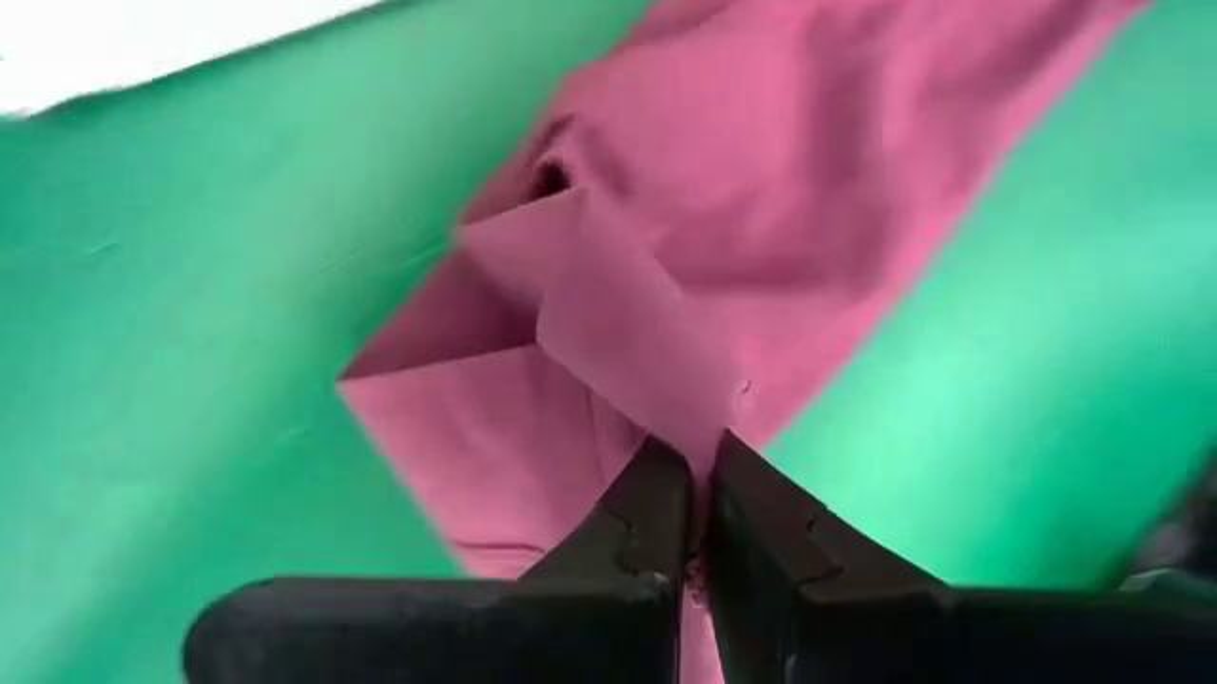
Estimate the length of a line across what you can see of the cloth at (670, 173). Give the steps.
Actual size ~ 12.1 cm
Opposite edges: (563, 85), (865, 335)
Size in pixels = sqrt((865 - 563)**2 + (335 - 85)**2) = 392 px
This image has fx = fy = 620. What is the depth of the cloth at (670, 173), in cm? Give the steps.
Distance = focal length * actual size / size in pixels = 620 * 12.1 / 392 = 19.1 cm
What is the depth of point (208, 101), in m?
0.142
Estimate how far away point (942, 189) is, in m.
0.191
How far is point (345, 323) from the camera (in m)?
0.162
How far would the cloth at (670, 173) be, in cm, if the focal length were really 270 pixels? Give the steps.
Distance = focal length * actual size / size in pixels = 270 * 12.1 / 392 = 8.3 cm
